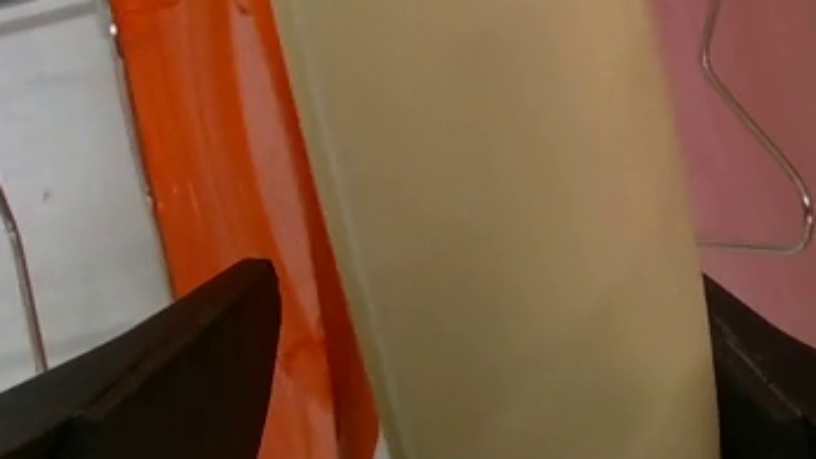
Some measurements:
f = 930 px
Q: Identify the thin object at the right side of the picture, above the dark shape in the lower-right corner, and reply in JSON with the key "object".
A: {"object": "bent thin metal wire"}
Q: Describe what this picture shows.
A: A blurry close-up shows a smooth yellowish-beige object between dark gripper fingers, with a shiny orange strip and a pale grey surface to the left and a pink surface with a bent thin wire to the right.
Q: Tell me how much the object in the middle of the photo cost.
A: The photo doesn't show what it cost, so I can't tell.
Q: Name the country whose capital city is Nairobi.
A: Kenya
